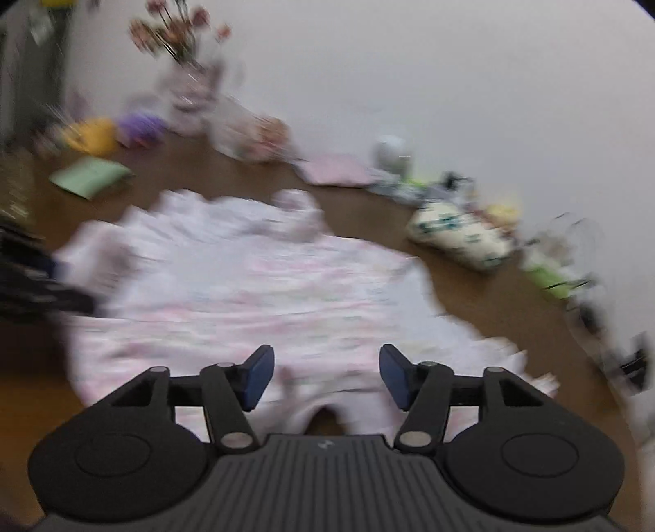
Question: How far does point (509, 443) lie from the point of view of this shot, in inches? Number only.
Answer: 1.9

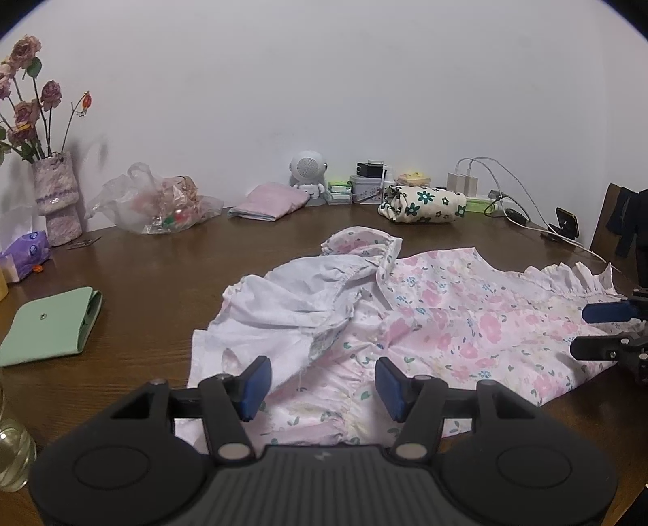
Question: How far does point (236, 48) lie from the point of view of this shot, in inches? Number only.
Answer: 20.3

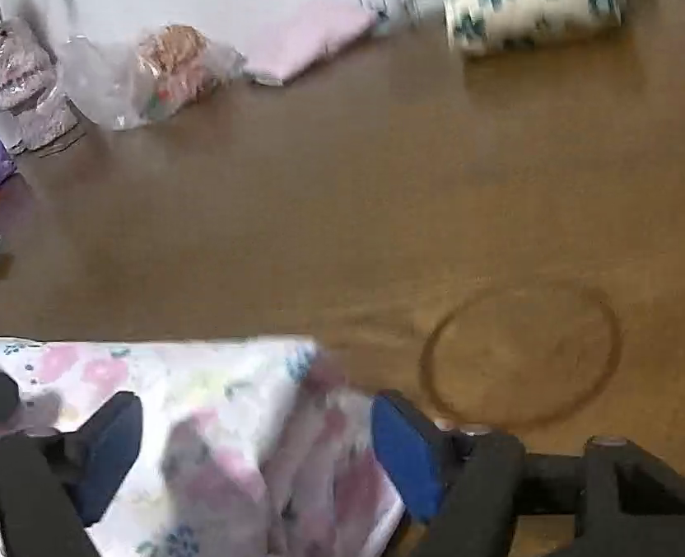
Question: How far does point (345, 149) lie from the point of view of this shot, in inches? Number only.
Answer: 17.0

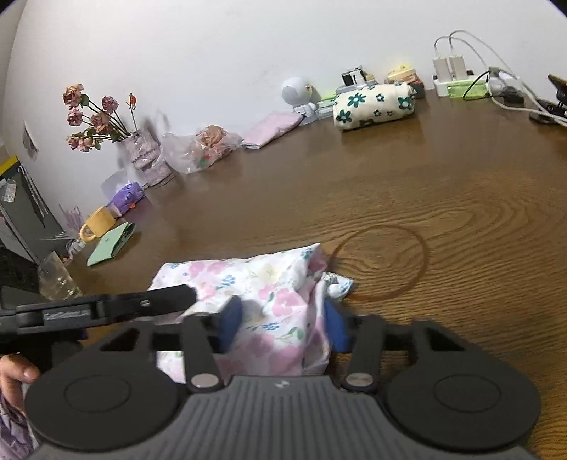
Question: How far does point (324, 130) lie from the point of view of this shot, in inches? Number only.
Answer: 20.1

